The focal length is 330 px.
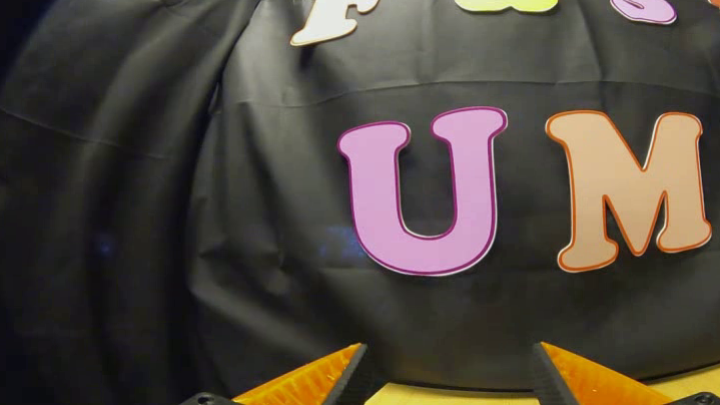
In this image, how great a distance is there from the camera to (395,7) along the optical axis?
0.650m

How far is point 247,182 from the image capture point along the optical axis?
0.689 metres

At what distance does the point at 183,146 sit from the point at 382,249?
1.723 ft

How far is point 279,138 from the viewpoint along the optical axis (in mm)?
685

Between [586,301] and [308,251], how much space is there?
1.770 ft

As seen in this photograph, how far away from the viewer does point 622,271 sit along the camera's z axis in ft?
1.335

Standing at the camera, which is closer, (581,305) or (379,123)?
(581,305)

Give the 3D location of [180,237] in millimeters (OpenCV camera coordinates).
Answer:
(-428, 85, 663)

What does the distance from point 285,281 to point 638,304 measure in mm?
705

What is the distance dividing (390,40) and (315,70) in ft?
0.607

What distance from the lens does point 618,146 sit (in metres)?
0.418

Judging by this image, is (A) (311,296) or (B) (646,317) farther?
(A) (311,296)

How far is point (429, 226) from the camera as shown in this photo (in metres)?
0.553

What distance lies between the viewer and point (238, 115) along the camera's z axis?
71.1cm

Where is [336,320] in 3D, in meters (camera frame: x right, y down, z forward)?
(-0.059, 0.270, 0.623)

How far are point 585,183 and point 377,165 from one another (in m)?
0.379

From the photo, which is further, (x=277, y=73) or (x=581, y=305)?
(x=277, y=73)

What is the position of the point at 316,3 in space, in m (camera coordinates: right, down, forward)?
(-0.170, -0.622, 0.742)

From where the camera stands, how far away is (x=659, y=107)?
0.386 m

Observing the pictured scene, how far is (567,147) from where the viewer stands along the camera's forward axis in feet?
1.493

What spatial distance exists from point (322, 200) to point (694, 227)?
74.1 cm
